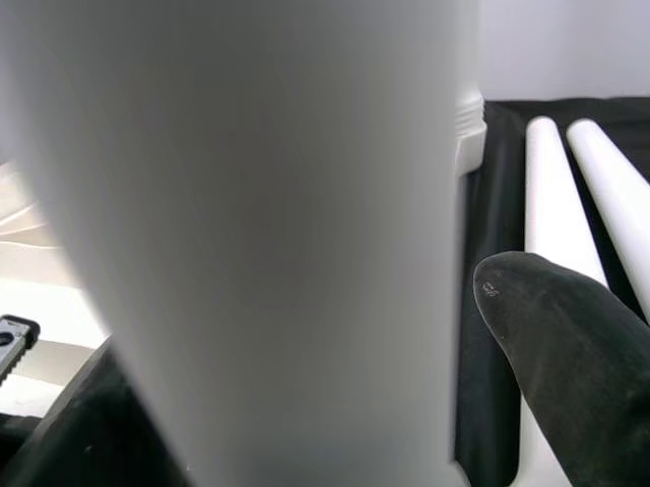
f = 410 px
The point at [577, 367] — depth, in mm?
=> 64
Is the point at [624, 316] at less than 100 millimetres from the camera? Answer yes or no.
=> Yes
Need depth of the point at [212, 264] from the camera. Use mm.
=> 60
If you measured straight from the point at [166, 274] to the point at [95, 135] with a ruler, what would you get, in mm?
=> 28
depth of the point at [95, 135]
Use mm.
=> 66
